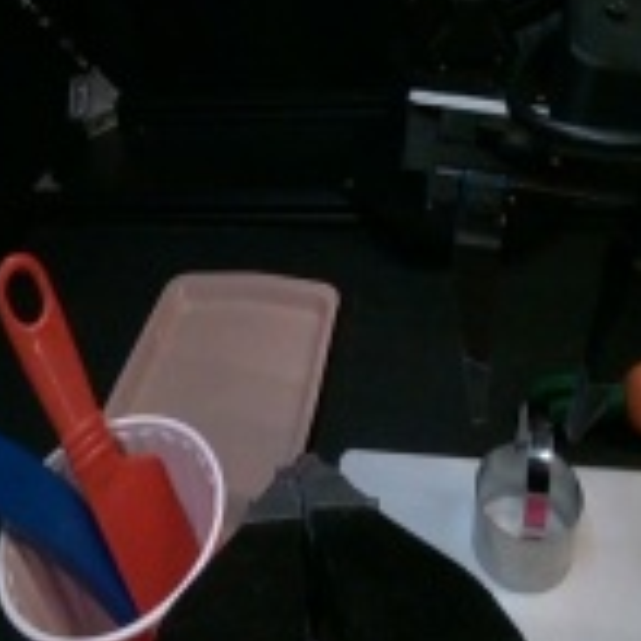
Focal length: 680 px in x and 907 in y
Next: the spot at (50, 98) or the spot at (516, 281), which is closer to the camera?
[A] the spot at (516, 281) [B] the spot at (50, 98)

A

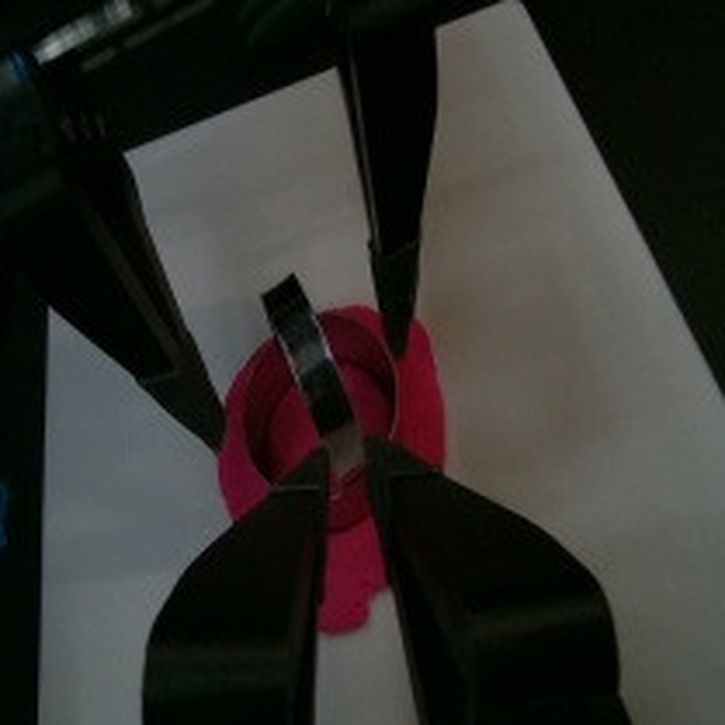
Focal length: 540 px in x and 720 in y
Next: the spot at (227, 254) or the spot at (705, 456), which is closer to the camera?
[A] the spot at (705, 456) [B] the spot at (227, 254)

A

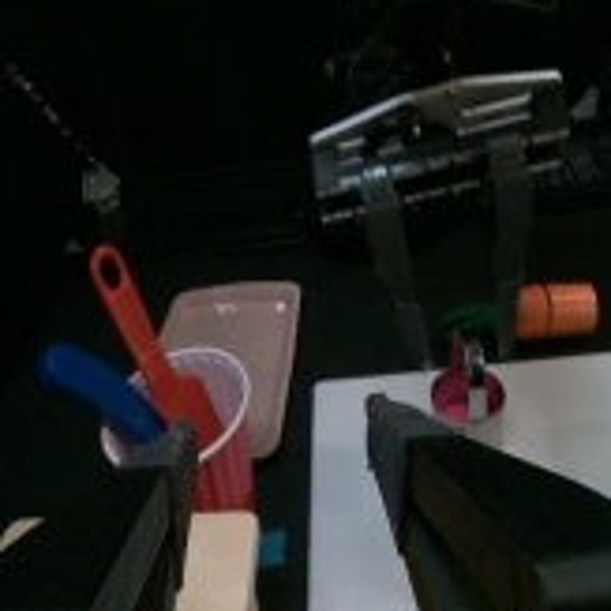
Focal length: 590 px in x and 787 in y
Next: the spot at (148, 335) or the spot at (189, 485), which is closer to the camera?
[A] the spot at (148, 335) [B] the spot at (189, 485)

B

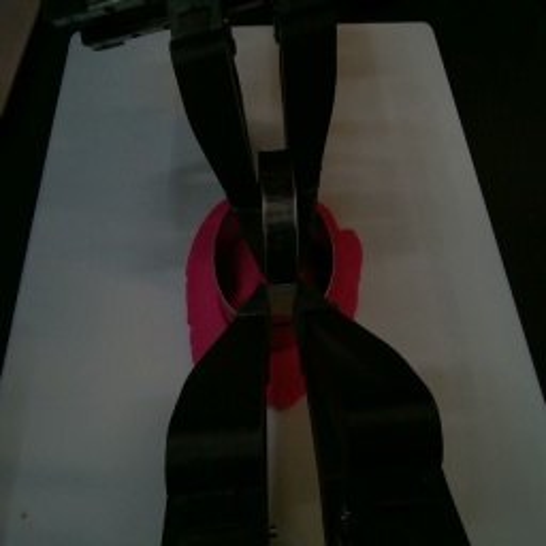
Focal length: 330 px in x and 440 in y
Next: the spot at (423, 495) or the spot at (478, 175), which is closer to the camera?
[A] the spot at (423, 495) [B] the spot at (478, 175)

A

